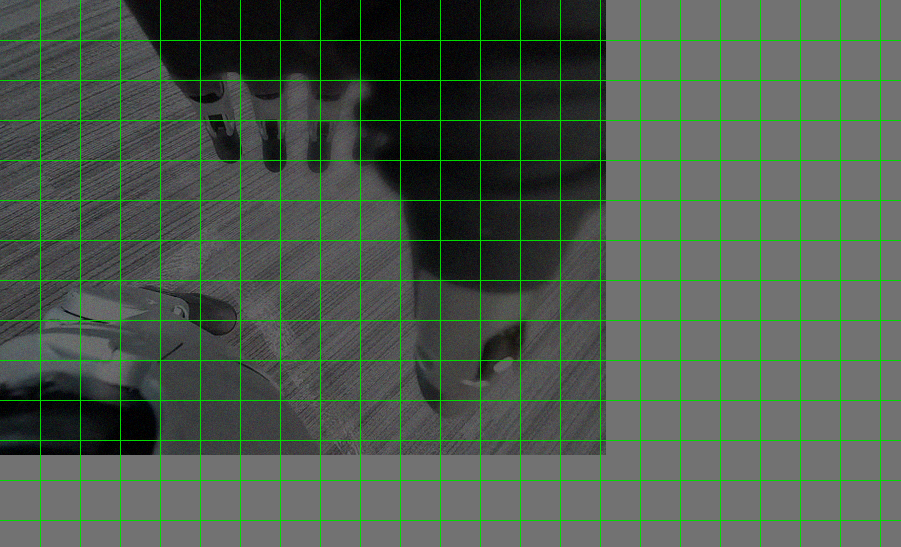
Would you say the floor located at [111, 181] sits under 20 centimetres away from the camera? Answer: no
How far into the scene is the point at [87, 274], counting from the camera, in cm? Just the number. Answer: 50.7
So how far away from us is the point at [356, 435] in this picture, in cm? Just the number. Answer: 58.9
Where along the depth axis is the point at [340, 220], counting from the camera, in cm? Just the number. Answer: 64.2
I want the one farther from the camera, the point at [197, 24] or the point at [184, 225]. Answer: point at [184, 225]
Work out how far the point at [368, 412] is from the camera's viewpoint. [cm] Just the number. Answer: 60.2
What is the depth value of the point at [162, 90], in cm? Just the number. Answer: 58.0
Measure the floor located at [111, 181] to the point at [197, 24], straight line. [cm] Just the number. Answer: 55.8
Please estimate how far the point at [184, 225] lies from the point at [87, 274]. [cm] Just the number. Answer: 17.5
